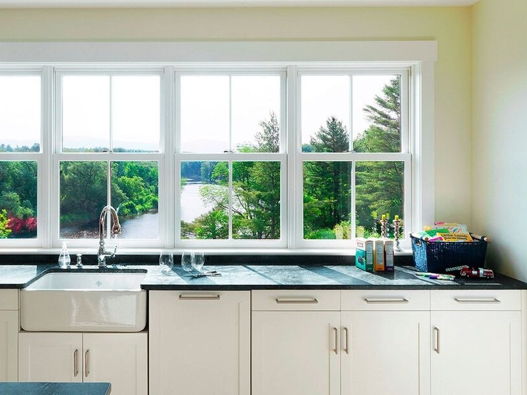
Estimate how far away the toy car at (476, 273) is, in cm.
250.2
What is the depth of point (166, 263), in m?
2.74
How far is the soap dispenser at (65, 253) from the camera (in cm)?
277.1
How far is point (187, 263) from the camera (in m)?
2.61
